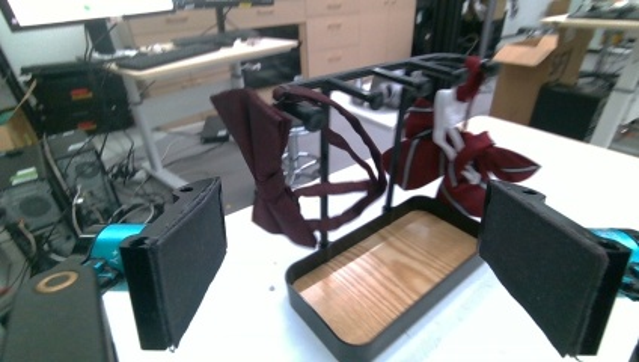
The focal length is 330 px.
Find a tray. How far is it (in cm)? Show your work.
Pixel: (369, 282)
Edge pixels: (356, 231), (425, 311)
Size in the image = sqrt((425 - 356)^2 + (311 - 231)^2) = 106 px
Physical size ≈ 10.3 cm
Depth = focal length * physical size / size in the image = 330 * 10.3 / 106 = 32.1 cm
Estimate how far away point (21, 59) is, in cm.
226.2
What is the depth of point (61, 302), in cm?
5.3
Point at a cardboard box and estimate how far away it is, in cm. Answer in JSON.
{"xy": [541, 59], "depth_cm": 181.4}
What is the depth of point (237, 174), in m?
1.803
